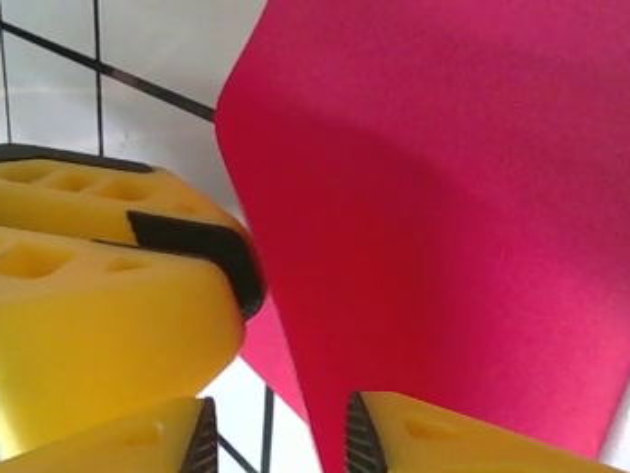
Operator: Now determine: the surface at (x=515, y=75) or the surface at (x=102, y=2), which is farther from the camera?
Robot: surface at (x=102, y=2)
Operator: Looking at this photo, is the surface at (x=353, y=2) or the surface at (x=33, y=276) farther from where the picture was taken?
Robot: surface at (x=353, y=2)
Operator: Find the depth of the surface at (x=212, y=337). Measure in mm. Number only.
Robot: 108
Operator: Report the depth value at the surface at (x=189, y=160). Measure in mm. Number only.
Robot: 201
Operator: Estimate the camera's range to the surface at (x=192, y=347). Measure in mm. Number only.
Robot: 106
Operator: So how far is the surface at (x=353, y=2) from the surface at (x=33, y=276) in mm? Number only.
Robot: 79
